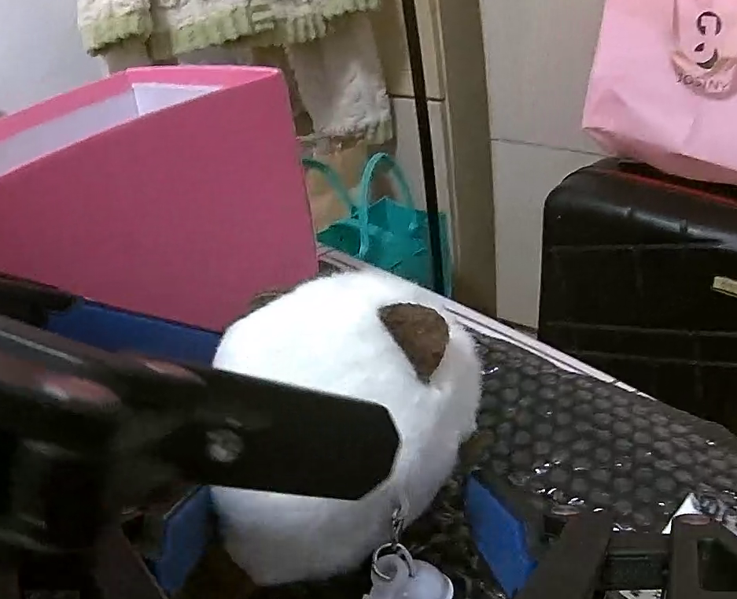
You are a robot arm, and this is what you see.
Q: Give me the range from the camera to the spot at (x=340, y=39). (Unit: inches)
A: About 44.5 inches.
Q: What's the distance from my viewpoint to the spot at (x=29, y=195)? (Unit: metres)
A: About 0.185 metres.
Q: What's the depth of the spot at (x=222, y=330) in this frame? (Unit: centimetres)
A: About 26.6 centimetres.
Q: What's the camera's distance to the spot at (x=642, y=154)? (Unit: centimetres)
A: About 69.7 centimetres.
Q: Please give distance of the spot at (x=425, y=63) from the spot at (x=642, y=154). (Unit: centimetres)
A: About 59.0 centimetres.
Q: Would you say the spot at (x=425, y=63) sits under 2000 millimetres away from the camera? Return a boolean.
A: True
